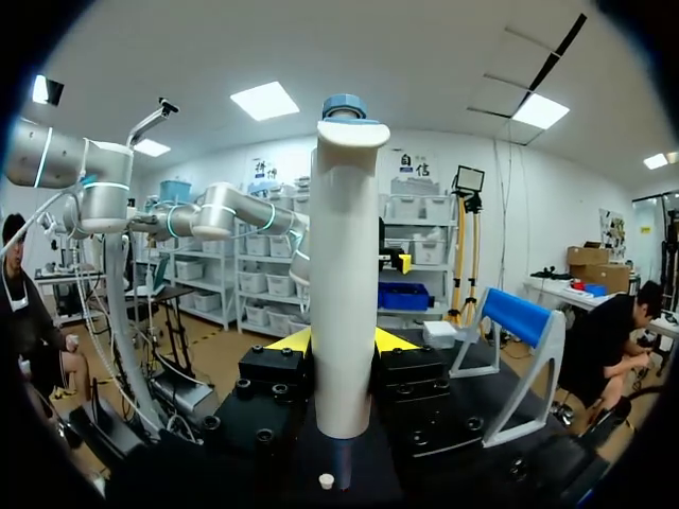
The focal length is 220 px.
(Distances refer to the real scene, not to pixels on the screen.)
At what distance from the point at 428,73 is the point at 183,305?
4.170m

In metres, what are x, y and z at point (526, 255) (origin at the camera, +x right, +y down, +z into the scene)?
(2.395, 0.092, 2.209)

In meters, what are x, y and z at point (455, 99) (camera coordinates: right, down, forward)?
(1.145, -1.527, 1.707)

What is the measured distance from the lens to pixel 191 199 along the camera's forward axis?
10.479 ft

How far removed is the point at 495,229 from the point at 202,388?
3.178 meters

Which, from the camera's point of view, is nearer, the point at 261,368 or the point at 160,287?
the point at 261,368

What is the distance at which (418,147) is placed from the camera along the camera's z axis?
2.504 meters

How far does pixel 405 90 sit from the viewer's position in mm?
1744

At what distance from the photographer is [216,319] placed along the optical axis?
8.098 feet

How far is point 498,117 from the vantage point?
70.39 inches

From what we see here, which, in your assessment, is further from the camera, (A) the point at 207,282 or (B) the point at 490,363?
(A) the point at 207,282

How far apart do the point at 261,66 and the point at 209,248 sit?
2163mm

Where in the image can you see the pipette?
(345,276)

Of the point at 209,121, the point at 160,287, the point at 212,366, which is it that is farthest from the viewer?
the point at 209,121

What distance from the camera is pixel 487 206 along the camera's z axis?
2.331 meters

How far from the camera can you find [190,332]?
2130mm

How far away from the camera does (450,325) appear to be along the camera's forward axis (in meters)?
0.767

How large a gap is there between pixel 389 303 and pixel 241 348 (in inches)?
62.96
